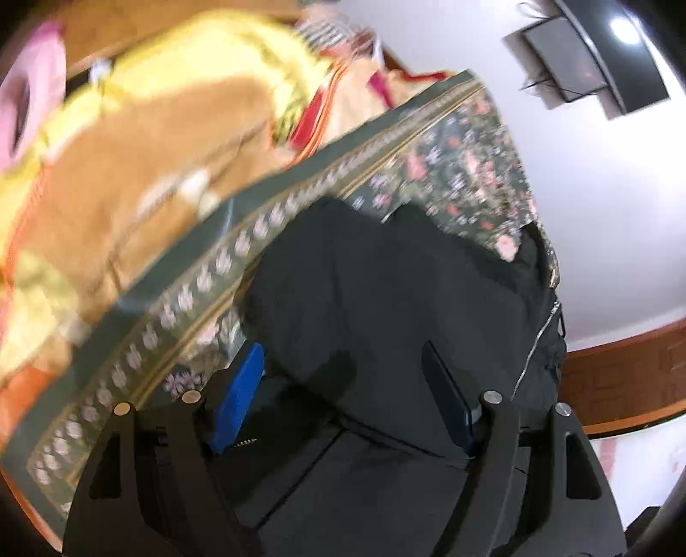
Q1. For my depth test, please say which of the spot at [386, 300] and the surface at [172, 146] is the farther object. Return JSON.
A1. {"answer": "spot at [386, 300]"}

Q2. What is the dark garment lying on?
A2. It is lying on a patterned fabric, which looks like a floral bedspread with a decorative border.

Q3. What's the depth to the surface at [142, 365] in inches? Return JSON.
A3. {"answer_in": 4.7}

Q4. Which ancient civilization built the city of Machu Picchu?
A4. Machu Picchu was built by the Inca in the 15th century.

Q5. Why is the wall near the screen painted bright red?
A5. The wall near the screen isn't red; it is a pale, whitish colour.

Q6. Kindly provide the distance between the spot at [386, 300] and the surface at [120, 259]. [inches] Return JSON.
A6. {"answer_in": 7.0}

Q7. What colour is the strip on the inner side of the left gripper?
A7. The strip on the left gripper is blue.

